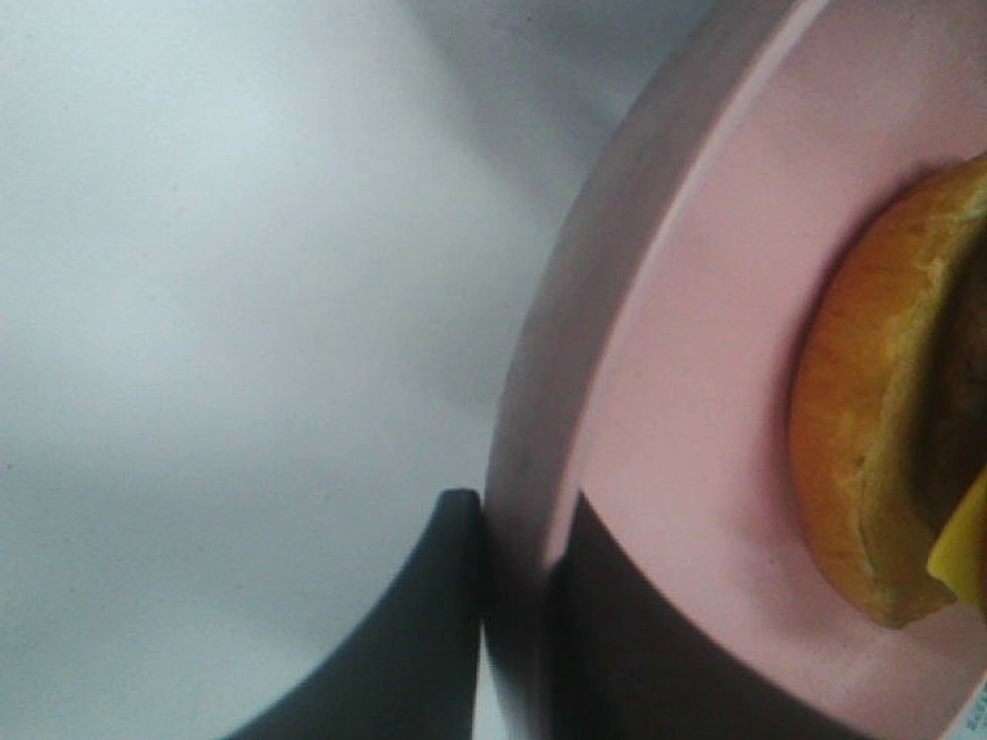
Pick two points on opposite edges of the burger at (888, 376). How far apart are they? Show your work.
Physical size ≈ 8.1 cm
Endpoints: (888, 207), (888, 626)
Apparent size = 626 - 207 = 419 px
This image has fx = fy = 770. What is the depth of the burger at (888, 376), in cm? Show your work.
Depth = focal length * physical size / apparent size = 770 * 8.1 / 419 = 14.9 cm
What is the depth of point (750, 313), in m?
0.14
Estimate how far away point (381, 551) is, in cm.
27.1
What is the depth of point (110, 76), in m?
0.18
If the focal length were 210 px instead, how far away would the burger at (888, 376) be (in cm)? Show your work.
Depth = focal length * physical size / apparent size = 210 * 8.1 / 419 = 4.1 cm
